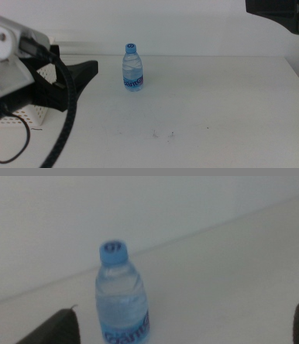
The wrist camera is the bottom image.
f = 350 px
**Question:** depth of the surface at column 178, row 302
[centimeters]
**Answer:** 55 centimeters.

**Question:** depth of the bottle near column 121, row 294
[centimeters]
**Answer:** 41 centimeters.

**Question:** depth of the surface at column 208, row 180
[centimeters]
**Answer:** 63 centimeters.

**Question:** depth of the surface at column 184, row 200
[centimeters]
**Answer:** 63 centimeters.

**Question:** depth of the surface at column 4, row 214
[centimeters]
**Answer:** 51 centimeters.

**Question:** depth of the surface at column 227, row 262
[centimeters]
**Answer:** 61 centimeters.

